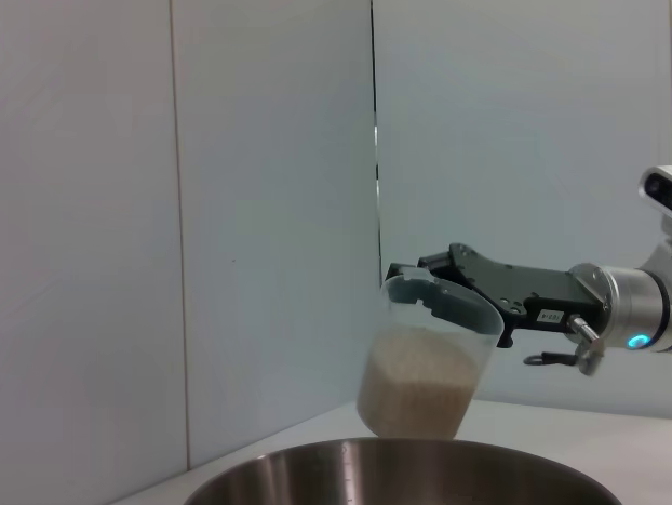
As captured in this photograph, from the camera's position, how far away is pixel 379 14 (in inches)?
39.15

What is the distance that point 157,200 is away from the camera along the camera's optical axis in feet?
2.09

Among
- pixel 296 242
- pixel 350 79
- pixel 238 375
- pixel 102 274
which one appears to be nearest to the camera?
pixel 102 274

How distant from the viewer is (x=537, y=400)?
34.32 inches

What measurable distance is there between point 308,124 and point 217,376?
1.141ft

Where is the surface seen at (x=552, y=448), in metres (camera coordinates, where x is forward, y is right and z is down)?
(0.690, 0.225, 0.203)

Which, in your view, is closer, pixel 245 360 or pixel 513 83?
pixel 245 360

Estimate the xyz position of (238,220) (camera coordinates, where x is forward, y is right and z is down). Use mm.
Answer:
(733, -109, -36)

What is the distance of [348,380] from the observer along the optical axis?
91.6cm

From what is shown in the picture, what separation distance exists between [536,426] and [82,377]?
503 millimetres

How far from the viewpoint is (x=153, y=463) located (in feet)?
2.05

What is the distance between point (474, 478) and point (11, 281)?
370 millimetres

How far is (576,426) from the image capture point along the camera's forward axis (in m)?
0.77

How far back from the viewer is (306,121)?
850 millimetres

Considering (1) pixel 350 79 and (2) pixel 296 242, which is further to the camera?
(1) pixel 350 79

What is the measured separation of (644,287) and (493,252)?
1.365ft

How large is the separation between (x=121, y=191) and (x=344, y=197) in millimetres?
382

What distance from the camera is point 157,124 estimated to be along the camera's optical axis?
2.095ft

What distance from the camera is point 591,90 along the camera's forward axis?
826 millimetres

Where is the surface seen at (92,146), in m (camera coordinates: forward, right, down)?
(0.576, -0.212, -0.092)

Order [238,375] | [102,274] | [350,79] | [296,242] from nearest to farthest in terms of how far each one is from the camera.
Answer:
1. [102,274]
2. [238,375]
3. [296,242]
4. [350,79]

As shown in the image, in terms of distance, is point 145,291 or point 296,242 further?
point 296,242

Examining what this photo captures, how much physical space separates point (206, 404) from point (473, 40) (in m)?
0.60
